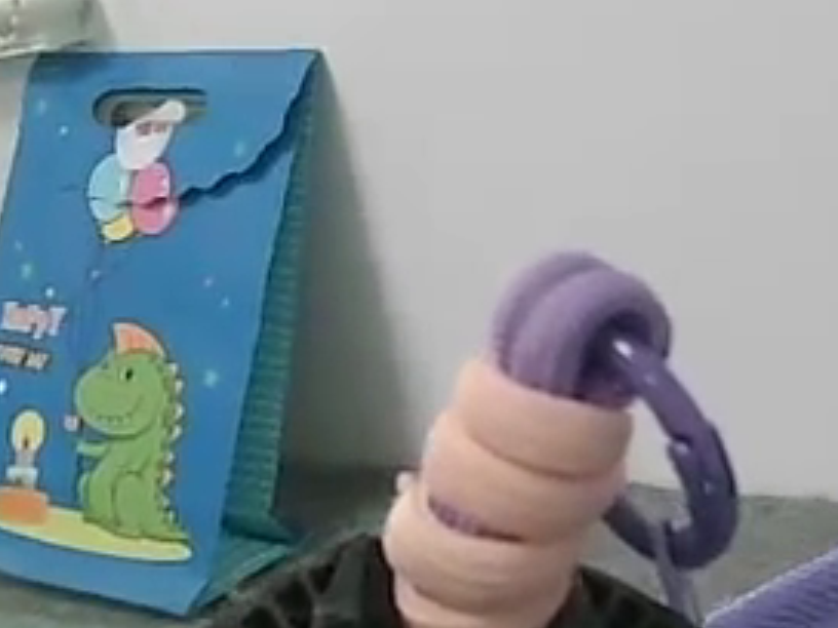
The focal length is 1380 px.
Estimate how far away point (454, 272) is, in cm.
67.2
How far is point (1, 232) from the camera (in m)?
0.728
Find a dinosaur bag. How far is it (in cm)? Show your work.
Position in the image: (137, 312)
Endpoints: (100, 594), (143, 54)
Size in pixels = sqrt((143 - 100)^2 + (594 - 54)^2) = 542 px
Physical size: about 27.0 cm
Distance = focal length * physical size / size in pixels = 1380 * 27.0 / 542 = 68.7 cm
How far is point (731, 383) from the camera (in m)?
0.619
